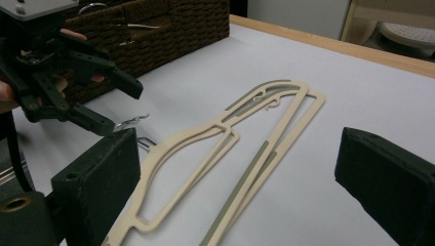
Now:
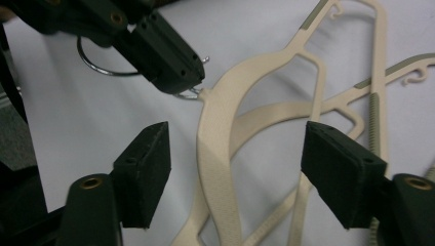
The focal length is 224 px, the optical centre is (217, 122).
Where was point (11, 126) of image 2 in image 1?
out of view
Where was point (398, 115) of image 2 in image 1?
[261, 127]
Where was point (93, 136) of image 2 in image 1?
hidden
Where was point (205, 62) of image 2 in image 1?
[146, 116]
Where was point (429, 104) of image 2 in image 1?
[279, 118]
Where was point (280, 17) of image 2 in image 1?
[197, 81]
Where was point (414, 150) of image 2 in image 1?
[266, 145]
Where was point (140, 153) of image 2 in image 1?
on the gripper
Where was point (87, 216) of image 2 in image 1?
on the gripper
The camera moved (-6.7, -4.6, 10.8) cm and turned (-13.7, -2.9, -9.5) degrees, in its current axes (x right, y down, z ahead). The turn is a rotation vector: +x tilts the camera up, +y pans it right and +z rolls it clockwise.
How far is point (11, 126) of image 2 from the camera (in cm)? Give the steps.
Match in image 1: out of view, so can't triangulate
Depth ≈ 101.4 cm
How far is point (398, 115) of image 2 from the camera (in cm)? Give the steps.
Match in image 1: (261, 127)
Lens distortion: small
Corrected for the turn = (261, 127) rotated by (13.7, 2.9, 9.5) degrees = (277, 81)
Shift in x = 277 - 398 = -121 px
Pixels from centre = 277 - 217 = 60 px
Depth = (focal length * move right - pixels from centre * move ahead) / shift = (224 * (-6.7) - 60 * 10.8) / (-121) = (-1500.8 - 648) / (-121) = -2148.8 / (-121) = 17.8 cm
